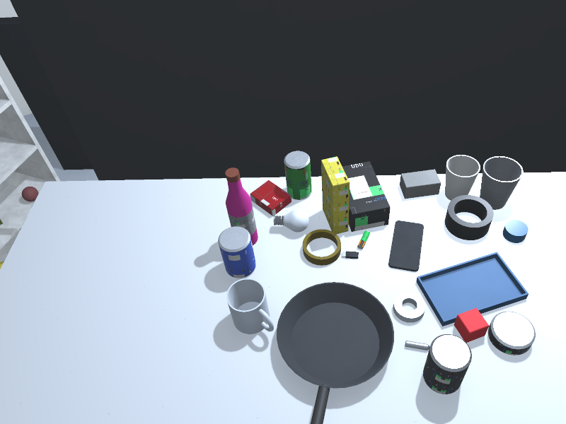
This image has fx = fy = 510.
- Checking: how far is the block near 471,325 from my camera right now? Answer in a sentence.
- Measured from the camera, the block near 471,325 is 103.0 centimeters away.
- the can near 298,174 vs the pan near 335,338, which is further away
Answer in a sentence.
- Seen from the camera, of the can near 298,174 and the pan near 335,338 the further one is the can.
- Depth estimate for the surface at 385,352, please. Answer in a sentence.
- From the lens, the surface at 385,352 is about 102.3 centimeters away.
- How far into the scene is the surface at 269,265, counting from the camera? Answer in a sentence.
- The photo places the surface at 269,265 at a depth of 122.4 centimeters.
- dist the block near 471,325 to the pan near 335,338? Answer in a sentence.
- Measured point to point, the block near 471,325 and the pan near 335,338 are 27.8 centimeters apart.
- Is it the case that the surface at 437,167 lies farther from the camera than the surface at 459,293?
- Yes
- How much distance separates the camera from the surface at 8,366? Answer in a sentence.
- The surface at 8,366 lies at roughly 110.2 centimeters from the camera.
